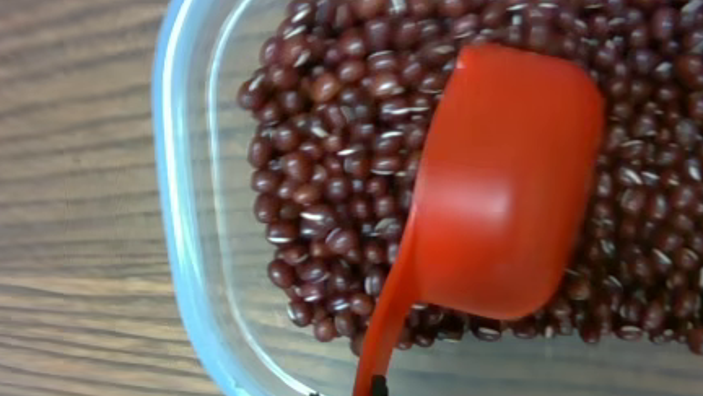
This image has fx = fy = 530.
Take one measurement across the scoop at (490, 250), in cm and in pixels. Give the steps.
Physical span ≈ 3.8 cm
Opposite edges: (406, 224), (562, 272)
Span in the image = √((562 - 406)² + (272 - 224)²) = 163 px
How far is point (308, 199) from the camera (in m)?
0.149
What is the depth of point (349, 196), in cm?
14.8
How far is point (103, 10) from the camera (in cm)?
18.1
